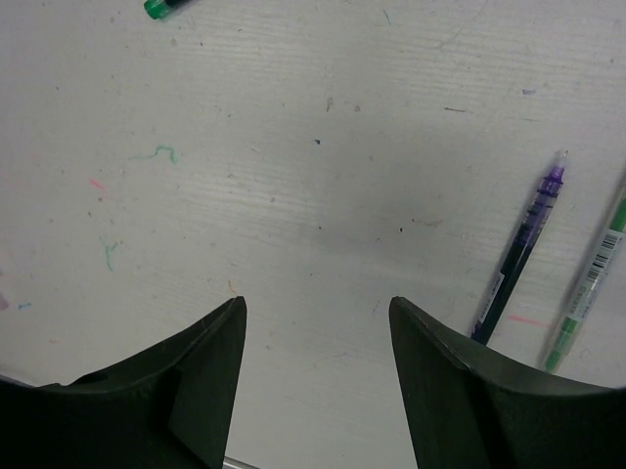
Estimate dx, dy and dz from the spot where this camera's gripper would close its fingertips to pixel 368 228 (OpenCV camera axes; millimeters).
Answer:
(28, -25, 65)

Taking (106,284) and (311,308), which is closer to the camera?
(311,308)

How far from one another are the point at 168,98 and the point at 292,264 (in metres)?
0.122

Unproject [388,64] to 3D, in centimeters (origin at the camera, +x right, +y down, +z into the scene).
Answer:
(3.3, -8.7, 18.8)

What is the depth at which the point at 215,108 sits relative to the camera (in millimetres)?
219

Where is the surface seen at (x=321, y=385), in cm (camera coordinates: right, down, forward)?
(0.0, 9.6, 25.4)

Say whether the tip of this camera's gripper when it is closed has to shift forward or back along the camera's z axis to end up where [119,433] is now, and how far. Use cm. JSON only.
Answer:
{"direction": "back", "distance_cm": 9.3}

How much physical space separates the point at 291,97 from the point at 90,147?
0.469 feet

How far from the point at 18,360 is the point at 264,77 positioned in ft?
1.082

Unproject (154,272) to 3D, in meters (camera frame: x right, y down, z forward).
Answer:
(-0.115, 0.022, 0.265)

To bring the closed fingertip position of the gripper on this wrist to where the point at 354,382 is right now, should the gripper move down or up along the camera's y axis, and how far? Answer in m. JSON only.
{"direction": "down", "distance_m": 0.073}

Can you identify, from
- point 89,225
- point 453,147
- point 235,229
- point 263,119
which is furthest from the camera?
point 89,225

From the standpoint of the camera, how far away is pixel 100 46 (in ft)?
0.744

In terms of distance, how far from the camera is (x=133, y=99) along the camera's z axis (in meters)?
0.231

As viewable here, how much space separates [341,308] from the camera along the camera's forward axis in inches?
9.19

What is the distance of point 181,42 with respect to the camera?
21.3 centimetres

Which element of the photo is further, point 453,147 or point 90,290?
point 90,290

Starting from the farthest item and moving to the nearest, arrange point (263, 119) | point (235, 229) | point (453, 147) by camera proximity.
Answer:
point (235, 229), point (263, 119), point (453, 147)

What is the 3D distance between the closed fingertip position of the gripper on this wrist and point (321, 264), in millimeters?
80

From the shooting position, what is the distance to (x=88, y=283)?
28.5 centimetres

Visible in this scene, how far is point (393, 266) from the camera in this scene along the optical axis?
0.217m

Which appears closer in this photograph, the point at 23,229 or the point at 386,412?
the point at 386,412

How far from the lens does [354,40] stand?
18.9 centimetres

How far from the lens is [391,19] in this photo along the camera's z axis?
0.182 meters

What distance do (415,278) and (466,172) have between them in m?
0.064

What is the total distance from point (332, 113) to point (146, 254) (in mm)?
159

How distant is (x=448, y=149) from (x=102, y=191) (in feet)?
0.725
